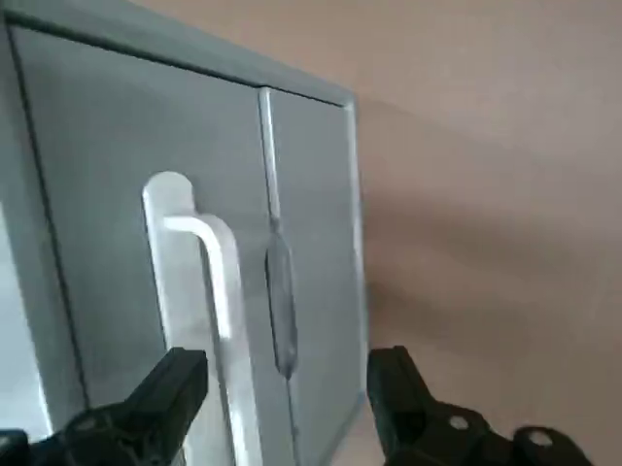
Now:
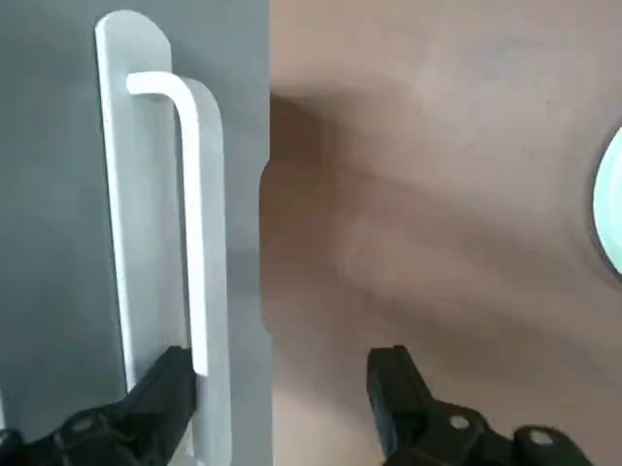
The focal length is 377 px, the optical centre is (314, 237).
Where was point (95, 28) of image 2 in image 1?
moved
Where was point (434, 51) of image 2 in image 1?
out of view
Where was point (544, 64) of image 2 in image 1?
out of view
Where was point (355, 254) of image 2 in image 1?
[594, 312]
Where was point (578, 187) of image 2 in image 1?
out of view
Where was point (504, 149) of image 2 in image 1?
out of view
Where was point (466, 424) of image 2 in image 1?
on the gripper
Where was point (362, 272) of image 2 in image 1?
[605, 331]
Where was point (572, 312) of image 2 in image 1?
out of view
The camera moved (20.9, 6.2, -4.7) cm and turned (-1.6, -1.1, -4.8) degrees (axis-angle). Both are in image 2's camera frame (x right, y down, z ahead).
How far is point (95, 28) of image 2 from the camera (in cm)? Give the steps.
Same point in image 1: it moved, so can't triangulate
Estimated depth ≈ 12.3 cm
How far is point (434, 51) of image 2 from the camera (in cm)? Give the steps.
Same point in image 1: out of view, so can't triangulate
Estimated depth ≈ 31.2 cm
